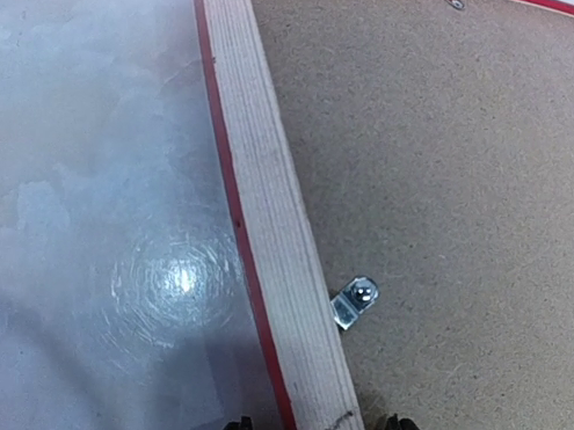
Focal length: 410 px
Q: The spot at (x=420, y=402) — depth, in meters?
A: Around 0.100 m.
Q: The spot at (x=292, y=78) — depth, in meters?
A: Around 0.126 m.
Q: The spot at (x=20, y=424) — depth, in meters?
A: Around 0.083 m.
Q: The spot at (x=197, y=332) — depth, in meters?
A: Around 0.102 m.
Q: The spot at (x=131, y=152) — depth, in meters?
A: Around 0.113 m.
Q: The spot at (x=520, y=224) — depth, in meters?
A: Around 0.123 m.
